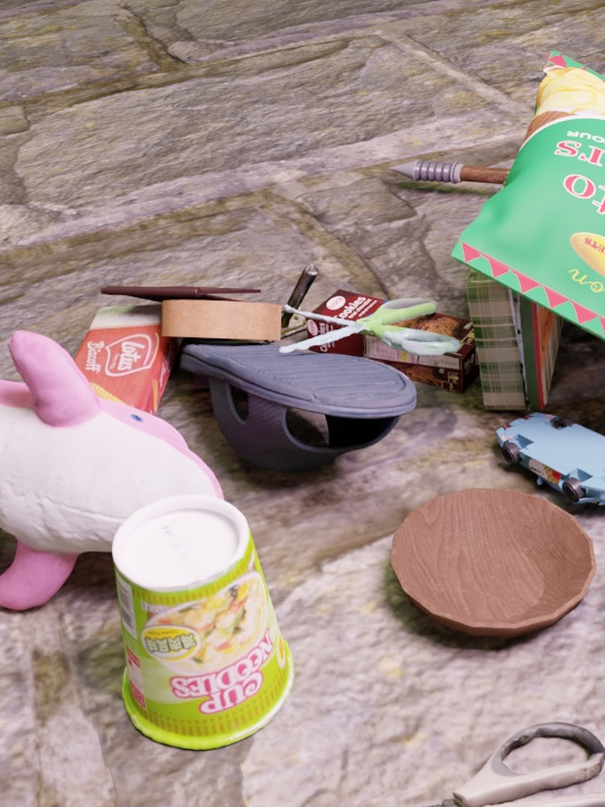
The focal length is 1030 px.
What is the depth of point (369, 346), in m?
0.806
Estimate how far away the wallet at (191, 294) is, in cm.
86.7
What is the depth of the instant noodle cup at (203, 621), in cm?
55.0
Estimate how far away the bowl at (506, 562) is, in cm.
60.5
